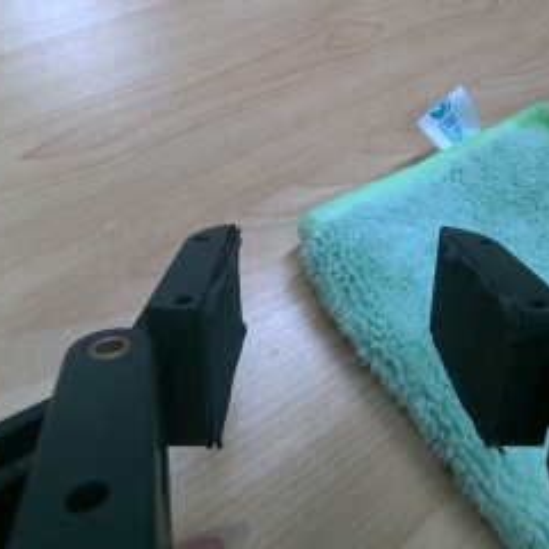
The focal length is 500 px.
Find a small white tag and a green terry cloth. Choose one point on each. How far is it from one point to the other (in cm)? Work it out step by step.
Small white tag: pixel (449, 122), depth: about 18.0 cm
Green terry cloth: pixel (511, 188), depth: about 17.3 cm
Offset in the image plane: about 3.2 cm
Depth offset = 18.0 - 17.3 = 0.7 cm
Straight-line distance = sqrt(offset in the image plane^2 + depth offset^2) = sqrt(3.2^2 + 0.7^2) = 3.3 cm
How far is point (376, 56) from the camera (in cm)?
21.0
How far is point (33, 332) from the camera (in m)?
0.135
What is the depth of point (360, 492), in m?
0.131
